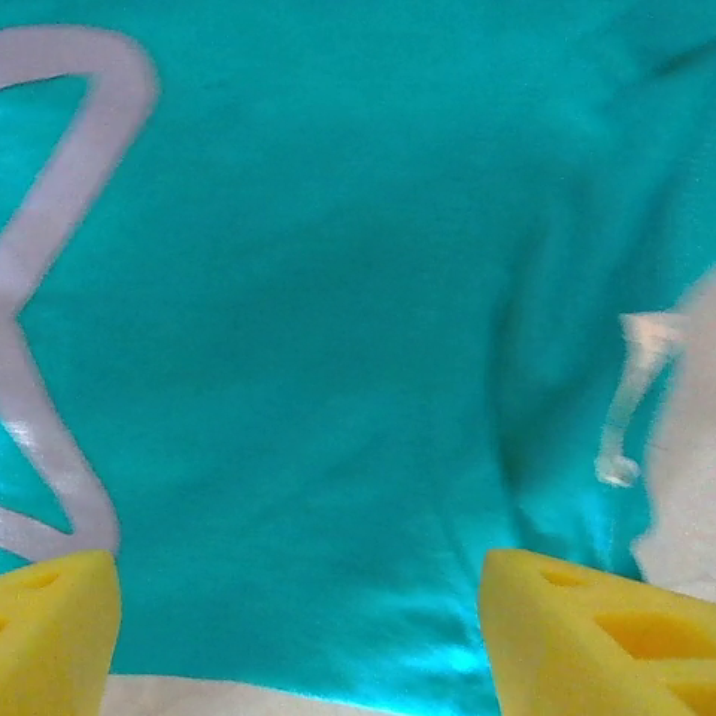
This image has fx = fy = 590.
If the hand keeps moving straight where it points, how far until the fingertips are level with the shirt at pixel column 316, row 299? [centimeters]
Around 7.1 cm to go.

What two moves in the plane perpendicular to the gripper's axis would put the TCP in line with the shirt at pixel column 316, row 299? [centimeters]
Go 0.5 cm to the right and 2.2 cm up.

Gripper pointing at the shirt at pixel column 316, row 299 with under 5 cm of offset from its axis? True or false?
True.

